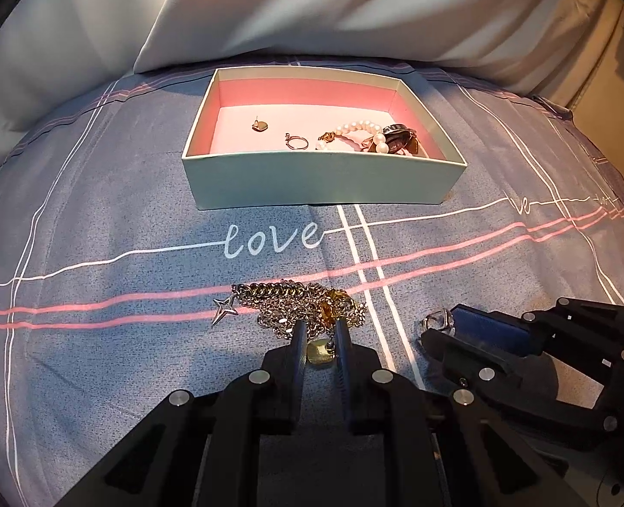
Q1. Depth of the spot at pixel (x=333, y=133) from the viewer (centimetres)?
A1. 23.1 cm.

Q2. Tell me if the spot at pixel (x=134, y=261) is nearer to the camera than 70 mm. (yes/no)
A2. No.

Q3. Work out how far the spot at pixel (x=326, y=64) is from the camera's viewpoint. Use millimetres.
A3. 319 mm.

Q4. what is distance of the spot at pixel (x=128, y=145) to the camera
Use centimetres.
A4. 20.9 cm.

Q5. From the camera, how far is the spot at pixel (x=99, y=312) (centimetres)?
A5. 12.4 cm.

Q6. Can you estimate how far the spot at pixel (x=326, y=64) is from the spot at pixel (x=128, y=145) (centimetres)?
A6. 29.1 cm.

